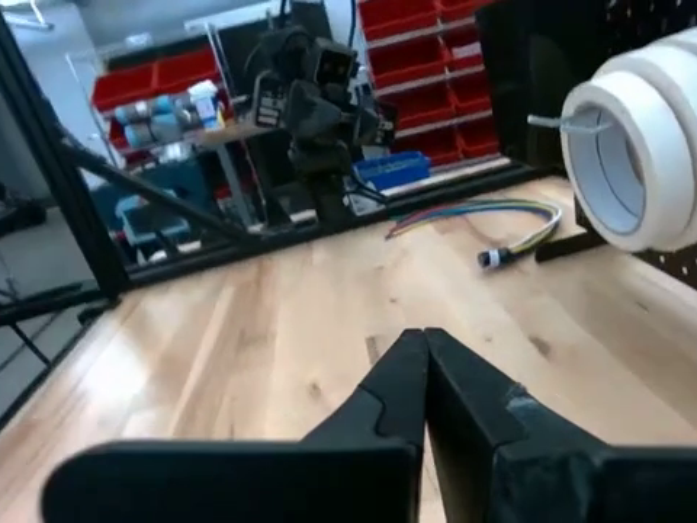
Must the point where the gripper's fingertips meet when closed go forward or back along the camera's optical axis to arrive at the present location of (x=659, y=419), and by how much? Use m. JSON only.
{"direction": "forward", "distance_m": 0.164}

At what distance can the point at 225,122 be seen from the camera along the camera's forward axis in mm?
2583

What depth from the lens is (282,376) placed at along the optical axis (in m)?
0.426

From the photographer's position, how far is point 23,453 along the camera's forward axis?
0.423 metres

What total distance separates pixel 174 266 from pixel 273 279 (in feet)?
0.676

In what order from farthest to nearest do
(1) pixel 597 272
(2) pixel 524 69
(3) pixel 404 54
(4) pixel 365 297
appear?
1. (3) pixel 404 54
2. (4) pixel 365 297
3. (1) pixel 597 272
4. (2) pixel 524 69

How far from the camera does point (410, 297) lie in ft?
1.638

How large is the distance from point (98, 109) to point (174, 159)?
7.305 feet

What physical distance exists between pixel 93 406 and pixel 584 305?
47.0cm

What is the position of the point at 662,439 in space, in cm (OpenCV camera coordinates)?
(18.3, 10.3, 25.8)

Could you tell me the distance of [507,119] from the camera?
1.302 feet

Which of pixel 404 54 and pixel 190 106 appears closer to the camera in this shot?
pixel 190 106

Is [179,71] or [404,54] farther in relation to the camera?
[179,71]

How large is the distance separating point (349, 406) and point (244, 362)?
41.8 centimetres

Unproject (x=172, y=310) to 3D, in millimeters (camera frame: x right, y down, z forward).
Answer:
(-236, 65, 644)

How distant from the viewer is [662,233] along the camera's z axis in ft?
0.766

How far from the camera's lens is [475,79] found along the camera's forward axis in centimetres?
352.0

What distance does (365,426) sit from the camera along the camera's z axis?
0.200 feet

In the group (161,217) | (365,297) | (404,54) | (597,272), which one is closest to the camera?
(597,272)

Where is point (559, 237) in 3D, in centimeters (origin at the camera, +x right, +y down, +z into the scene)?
(24.3, -2.8, 52.3)

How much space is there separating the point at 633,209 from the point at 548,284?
17.7 centimetres

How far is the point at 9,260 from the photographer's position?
4.434 meters

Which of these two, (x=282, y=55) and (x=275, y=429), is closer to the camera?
(x=275, y=429)

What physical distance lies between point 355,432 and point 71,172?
2.485 ft

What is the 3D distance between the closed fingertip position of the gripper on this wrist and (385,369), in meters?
0.030

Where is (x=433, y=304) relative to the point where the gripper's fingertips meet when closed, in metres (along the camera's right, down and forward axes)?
(0.069, 0.024, 0.362)

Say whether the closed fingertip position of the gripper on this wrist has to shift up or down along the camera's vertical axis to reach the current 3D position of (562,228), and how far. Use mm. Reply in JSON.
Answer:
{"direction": "up", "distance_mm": 58}
